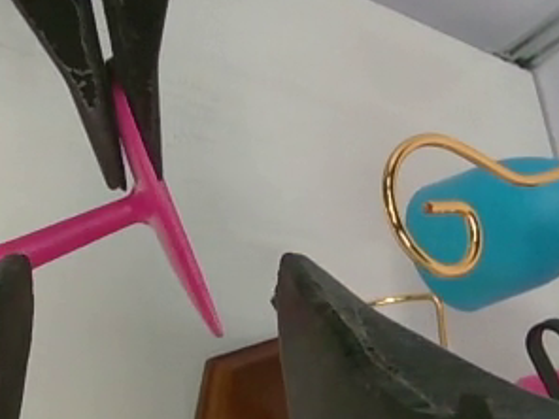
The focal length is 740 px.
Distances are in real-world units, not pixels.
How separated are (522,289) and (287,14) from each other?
14.25 inches

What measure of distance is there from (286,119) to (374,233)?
12.1cm

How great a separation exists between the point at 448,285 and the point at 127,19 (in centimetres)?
35.3

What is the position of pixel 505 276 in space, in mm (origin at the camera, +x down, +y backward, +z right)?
(38, -444, 126)

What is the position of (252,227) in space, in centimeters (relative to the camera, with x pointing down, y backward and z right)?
(1.3, -56.5, -2.2)

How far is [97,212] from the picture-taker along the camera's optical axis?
0.596 feet

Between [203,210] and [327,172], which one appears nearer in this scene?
[203,210]

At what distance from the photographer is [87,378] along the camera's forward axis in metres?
0.438

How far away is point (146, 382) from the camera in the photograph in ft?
1.513

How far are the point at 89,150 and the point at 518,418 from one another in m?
0.462

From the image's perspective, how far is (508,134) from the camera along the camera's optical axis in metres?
0.829

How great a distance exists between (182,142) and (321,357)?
0.458 m

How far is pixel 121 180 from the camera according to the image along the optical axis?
0.592ft

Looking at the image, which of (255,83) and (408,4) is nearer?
(255,83)

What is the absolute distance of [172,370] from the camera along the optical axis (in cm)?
47.6

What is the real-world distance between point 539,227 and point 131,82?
0.319 metres

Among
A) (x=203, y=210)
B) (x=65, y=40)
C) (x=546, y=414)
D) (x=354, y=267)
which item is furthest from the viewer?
(x=354, y=267)

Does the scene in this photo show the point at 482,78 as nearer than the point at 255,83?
No

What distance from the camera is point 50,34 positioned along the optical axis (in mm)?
140

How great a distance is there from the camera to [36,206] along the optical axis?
1.524 ft

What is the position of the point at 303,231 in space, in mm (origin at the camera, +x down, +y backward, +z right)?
(17, -594, 17)

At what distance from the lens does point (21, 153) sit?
47.4 centimetres

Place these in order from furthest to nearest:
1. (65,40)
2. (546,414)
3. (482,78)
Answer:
(482,78) > (65,40) > (546,414)
